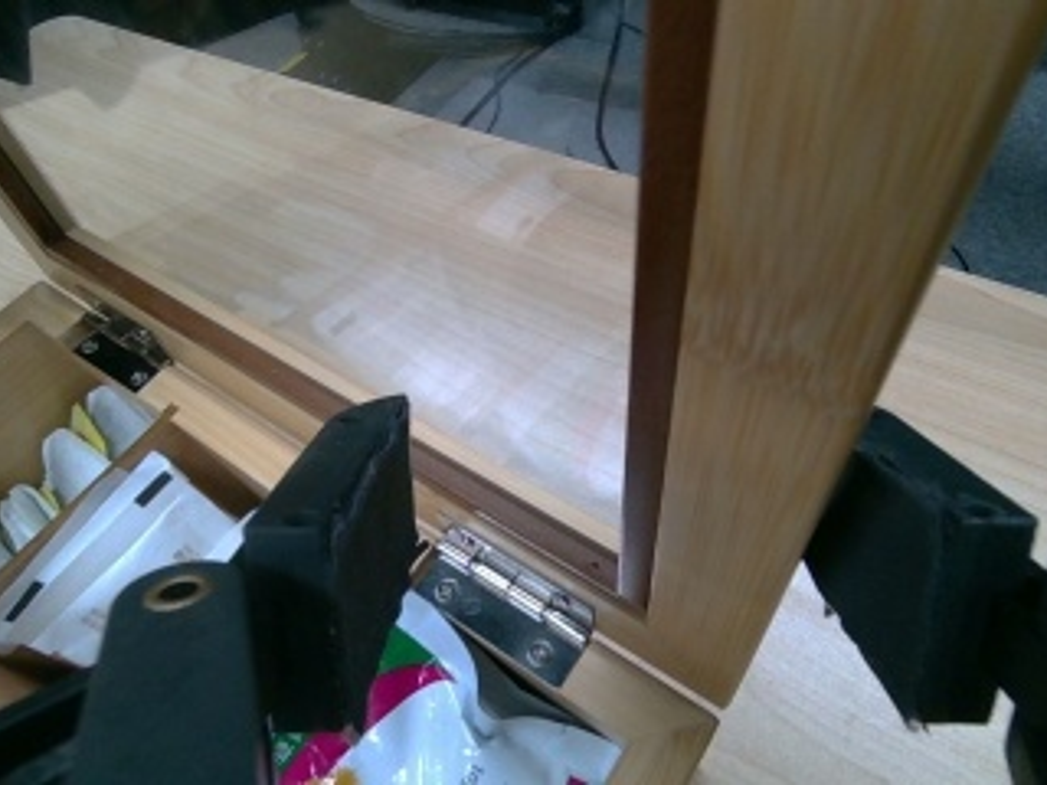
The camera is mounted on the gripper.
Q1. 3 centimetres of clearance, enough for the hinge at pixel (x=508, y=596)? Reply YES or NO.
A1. YES

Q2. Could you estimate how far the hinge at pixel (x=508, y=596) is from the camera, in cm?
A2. The camera is separated from the hinge at pixel (x=508, y=596) by 14.5 centimetres.

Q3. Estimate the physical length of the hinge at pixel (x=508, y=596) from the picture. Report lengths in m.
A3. The true length of the hinge at pixel (x=508, y=596), not its pixel size, is 0.038 metres.

